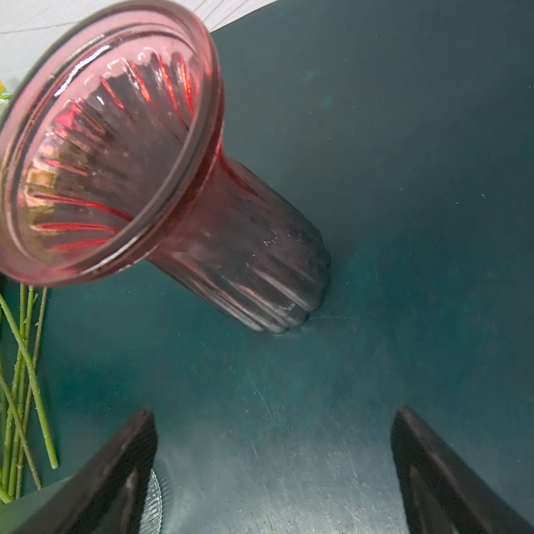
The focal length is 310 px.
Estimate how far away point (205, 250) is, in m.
0.15
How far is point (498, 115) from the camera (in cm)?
27.7
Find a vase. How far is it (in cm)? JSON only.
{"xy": [105, 116], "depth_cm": 14.5}
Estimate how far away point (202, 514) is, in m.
0.26
